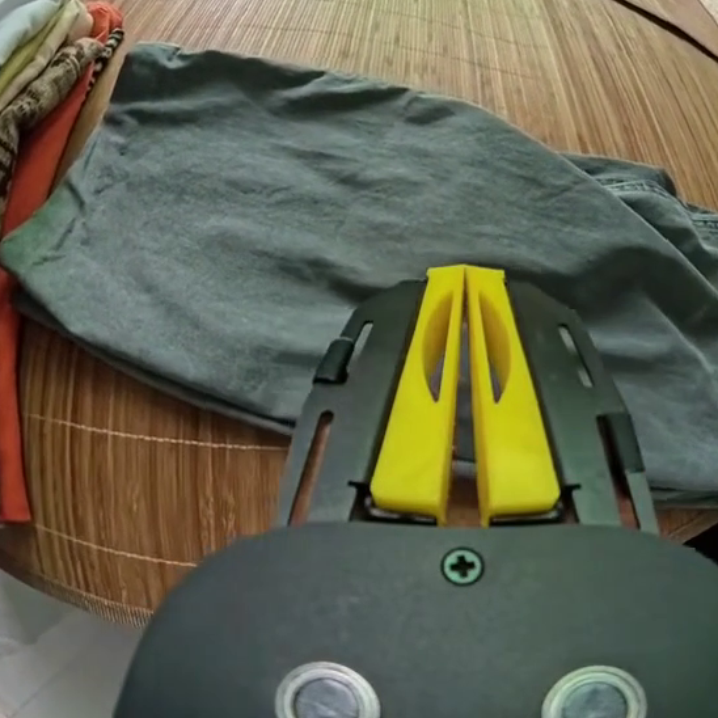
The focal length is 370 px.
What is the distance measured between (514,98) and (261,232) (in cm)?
27.7

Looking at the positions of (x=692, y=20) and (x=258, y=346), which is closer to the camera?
(x=258, y=346)

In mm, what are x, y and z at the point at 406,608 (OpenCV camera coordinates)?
(5, 37, 50)

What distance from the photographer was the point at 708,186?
0.964ft

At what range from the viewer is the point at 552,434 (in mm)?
70

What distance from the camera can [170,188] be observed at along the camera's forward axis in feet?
0.755

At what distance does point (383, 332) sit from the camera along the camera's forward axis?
9.8 centimetres

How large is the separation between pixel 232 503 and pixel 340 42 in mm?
383

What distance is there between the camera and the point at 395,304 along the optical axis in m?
0.104

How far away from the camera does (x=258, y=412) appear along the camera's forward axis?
216 mm

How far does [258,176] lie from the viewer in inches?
9.19

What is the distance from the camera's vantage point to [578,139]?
0.279 meters

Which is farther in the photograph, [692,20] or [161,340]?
[692,20]

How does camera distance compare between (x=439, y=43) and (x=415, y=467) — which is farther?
(x=439, y=43)

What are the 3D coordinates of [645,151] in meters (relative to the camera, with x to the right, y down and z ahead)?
(0.319, -0.230, 0.288)

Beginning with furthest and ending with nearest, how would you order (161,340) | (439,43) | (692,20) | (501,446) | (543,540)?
(692,20) → (439,43) → (161,340) → (501,446) → (543,540)

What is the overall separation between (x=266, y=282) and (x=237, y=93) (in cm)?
16.2

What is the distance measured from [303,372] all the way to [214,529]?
0.112 meters

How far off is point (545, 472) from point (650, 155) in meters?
0.445

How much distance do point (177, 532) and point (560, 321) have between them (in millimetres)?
238

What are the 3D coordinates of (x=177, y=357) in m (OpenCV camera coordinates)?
(-0.107, 0.003, 0.212)

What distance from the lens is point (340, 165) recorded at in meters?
0.237

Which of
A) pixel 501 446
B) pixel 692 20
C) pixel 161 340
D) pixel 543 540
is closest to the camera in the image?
pixel 543 540
